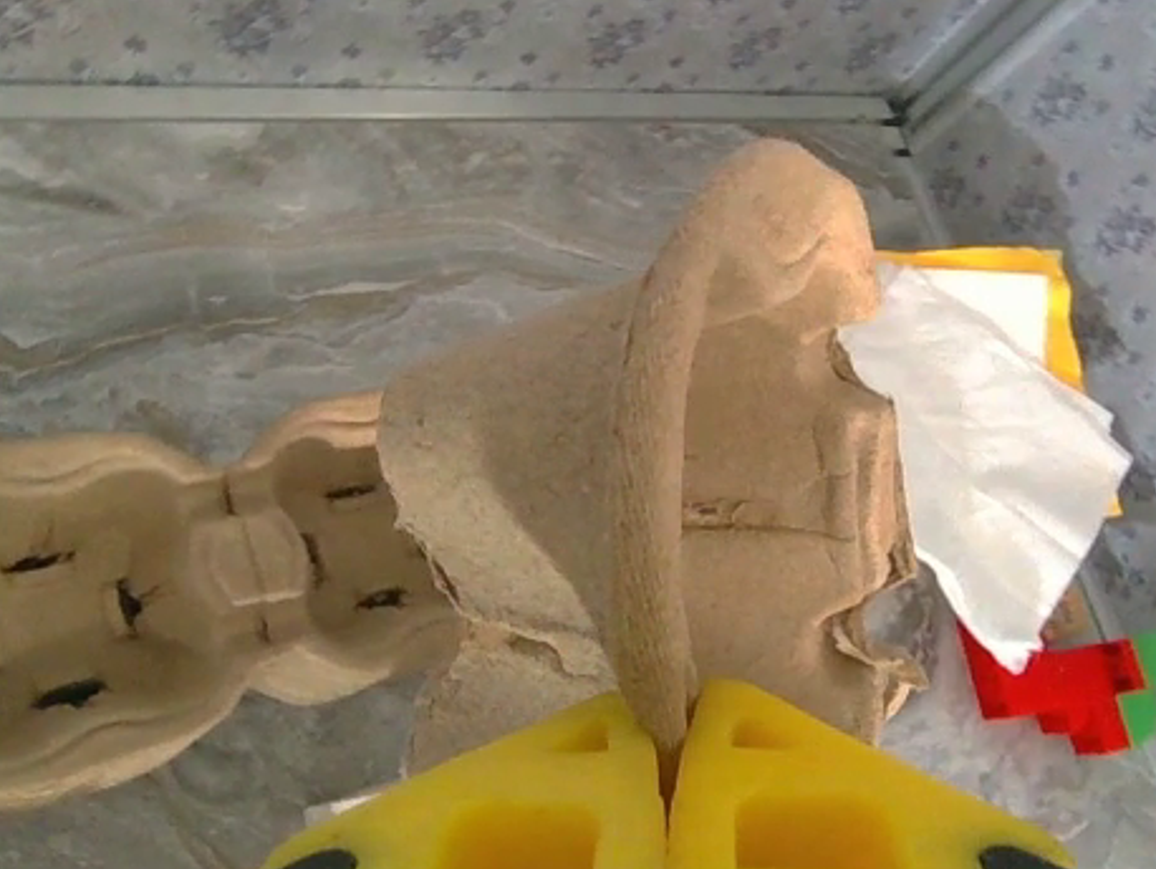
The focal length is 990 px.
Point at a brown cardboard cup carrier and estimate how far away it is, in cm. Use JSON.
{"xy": [647, 483], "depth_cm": 8.1}
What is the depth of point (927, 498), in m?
0.602
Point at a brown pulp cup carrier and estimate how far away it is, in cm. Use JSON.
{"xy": [69, 605], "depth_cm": 33.5}
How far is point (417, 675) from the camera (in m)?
0.480
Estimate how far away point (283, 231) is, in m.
0.540
